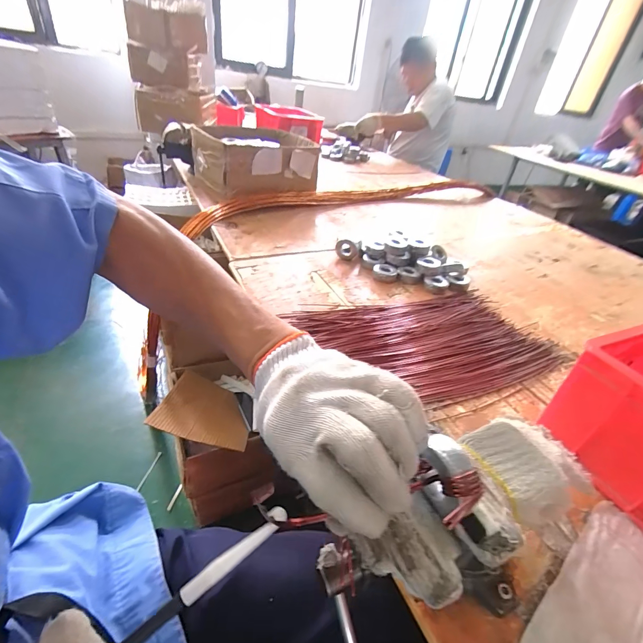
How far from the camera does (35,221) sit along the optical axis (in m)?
0.258

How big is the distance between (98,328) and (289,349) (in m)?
1.719

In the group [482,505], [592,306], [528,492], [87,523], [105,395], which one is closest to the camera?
[482,505]

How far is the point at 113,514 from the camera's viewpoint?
1.461 feet

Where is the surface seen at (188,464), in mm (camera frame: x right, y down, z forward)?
(-324, 347, 842)

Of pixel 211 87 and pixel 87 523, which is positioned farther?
pixel 211 87

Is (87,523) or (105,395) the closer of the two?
(87,523)

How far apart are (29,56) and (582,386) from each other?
2.549 m

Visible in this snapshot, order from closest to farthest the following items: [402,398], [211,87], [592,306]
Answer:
[402,398] < [592,306] < [211,87]

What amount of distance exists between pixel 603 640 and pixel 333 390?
1.078 feet

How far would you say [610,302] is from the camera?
2.563 ft

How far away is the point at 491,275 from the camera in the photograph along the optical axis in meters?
0.831

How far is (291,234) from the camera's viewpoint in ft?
3.010

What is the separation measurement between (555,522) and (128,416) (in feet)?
4.514

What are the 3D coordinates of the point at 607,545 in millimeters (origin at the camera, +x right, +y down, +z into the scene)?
(291, 227, 352)

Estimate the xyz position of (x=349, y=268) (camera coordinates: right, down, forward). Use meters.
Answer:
(0.064, -0.121, 0.789)

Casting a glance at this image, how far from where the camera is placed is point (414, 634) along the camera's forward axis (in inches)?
35.97

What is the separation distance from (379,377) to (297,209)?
3.065ft

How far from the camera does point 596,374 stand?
37.8 centimetres

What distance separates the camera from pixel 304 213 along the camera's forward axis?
3.467ft

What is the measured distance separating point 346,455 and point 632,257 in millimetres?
1210

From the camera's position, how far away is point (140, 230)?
0.310 meters

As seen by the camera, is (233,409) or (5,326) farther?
(233,409)
